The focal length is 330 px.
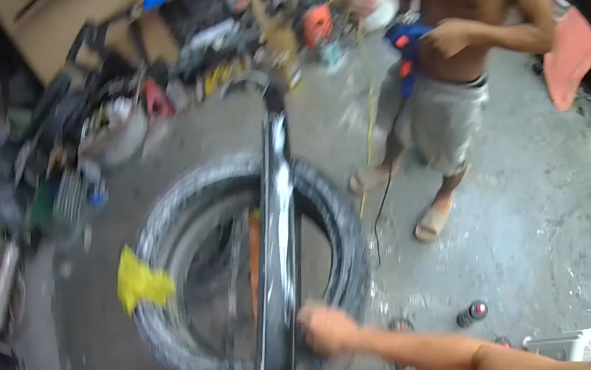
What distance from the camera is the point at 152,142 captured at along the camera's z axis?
257.7 centimetres

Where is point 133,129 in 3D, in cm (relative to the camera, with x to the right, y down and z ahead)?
(-134.9, -47.8, 243.9)

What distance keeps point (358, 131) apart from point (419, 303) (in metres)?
1.12

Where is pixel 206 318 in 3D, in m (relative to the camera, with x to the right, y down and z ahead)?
(-0.462, 0.662, 1.507)

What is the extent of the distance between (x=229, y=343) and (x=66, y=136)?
239.1 centimetres

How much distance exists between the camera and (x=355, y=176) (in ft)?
5.78

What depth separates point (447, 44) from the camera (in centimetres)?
66.5

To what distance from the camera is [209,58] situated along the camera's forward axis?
262.4 centimetres

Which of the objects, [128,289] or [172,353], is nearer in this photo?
[172,353]

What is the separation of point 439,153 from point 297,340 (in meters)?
0.83

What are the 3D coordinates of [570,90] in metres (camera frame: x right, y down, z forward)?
(1.923, -0.747, 1.623)

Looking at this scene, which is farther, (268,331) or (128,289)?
(128,289)

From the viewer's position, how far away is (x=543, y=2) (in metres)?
0.51

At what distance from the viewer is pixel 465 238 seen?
1.47 metres

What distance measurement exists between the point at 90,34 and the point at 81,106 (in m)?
0.74

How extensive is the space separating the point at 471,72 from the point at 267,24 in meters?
2.28

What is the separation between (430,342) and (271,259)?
1.381 feet

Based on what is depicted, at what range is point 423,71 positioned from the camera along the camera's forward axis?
896 mm

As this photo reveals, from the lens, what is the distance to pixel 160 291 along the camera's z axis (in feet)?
2.71

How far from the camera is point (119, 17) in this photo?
2.12 meters
